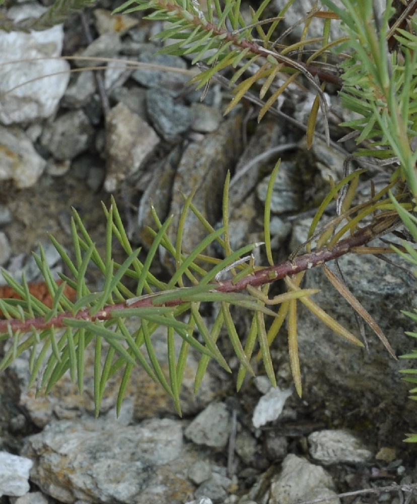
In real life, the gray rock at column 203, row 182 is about 4.4 centimetres long.
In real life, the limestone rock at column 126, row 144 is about 2.2 centimetres long.
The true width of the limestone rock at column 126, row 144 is 1.3 centimetres.
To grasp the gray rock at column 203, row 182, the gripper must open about 1.3 centimetres.
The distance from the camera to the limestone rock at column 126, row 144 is 23.3 centimetres.
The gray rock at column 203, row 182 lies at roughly 22.5 centimetres from the camera.
